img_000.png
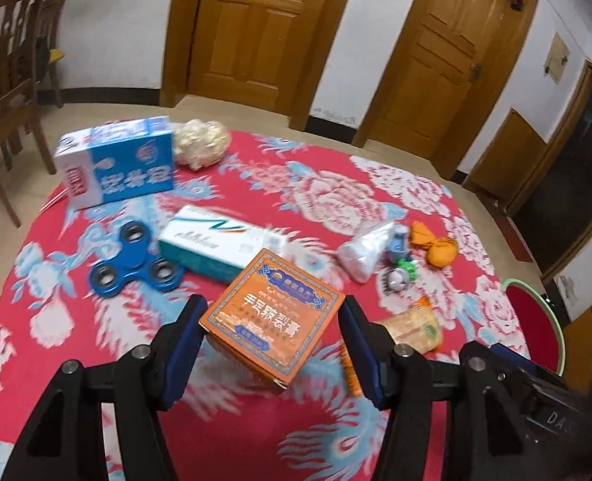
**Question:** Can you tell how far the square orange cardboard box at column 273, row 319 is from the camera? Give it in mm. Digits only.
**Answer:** 102

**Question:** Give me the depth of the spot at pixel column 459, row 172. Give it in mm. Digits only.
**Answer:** 1917

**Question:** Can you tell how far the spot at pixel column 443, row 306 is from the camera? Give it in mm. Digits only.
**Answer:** 239

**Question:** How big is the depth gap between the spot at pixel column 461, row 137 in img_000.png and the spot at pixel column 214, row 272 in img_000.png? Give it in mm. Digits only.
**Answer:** 1547

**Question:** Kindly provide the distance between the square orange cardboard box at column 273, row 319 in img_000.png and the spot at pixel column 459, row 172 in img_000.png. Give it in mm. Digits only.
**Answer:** 2397

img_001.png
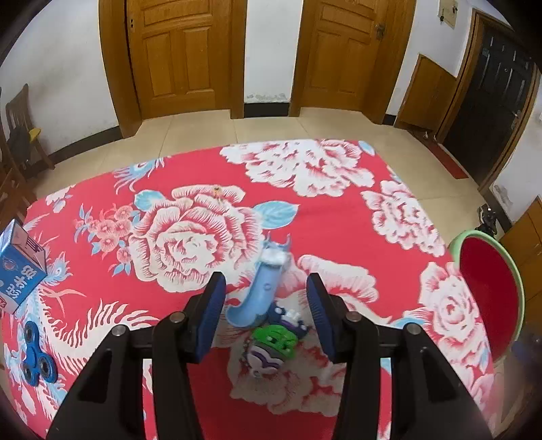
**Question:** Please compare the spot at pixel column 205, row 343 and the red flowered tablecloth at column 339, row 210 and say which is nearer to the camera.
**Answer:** spot at pixel column 205, row 343

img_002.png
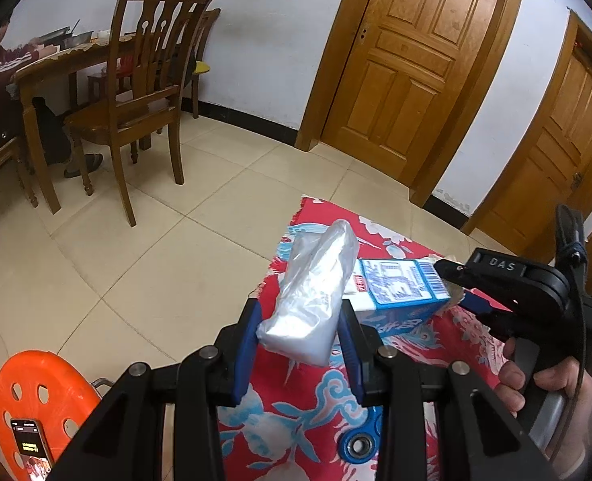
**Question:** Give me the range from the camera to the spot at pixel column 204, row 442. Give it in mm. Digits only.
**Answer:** 40

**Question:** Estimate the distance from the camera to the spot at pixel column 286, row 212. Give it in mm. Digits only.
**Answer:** 1157

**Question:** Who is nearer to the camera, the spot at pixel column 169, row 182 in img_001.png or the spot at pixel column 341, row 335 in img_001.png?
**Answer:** spot at pixel column 341, row 335 in img_001.png

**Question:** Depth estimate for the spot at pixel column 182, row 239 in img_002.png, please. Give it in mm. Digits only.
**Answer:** 903

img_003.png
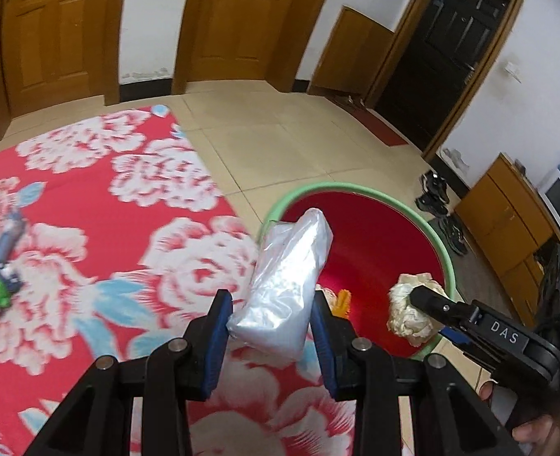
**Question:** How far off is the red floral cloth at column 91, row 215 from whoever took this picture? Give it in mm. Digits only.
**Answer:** 165

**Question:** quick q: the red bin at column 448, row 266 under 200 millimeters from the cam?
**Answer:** No

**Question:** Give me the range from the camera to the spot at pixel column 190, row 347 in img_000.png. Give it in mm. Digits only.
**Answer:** 87

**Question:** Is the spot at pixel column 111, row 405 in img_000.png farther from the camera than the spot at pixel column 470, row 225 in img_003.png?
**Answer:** No

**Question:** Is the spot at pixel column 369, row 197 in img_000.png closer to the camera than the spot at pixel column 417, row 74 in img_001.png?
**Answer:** Yes

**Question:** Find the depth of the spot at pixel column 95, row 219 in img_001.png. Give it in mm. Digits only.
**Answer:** 165

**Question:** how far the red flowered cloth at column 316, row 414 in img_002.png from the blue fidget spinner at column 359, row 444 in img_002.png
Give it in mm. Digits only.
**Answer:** 39

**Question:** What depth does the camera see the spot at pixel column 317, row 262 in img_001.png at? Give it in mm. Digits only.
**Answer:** 157

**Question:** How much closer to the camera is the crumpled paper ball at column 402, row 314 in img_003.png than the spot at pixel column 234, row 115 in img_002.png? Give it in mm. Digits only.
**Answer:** 1485

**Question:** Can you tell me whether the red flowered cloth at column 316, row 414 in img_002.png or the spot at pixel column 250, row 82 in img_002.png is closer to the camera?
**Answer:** red flowered cloth at column 316, row 414 in img_002.png

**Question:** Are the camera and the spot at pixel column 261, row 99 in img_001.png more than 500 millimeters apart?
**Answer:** Yes

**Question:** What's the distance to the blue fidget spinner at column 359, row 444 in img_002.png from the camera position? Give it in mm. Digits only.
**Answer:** 122

